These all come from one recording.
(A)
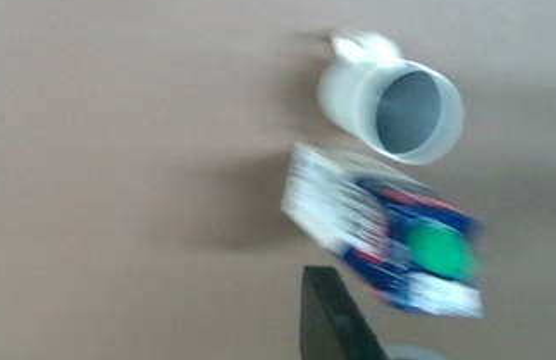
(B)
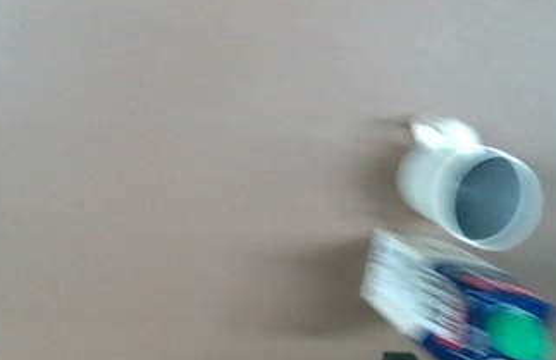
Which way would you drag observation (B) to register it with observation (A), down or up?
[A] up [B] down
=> [A]
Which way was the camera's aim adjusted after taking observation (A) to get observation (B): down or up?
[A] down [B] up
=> [B]
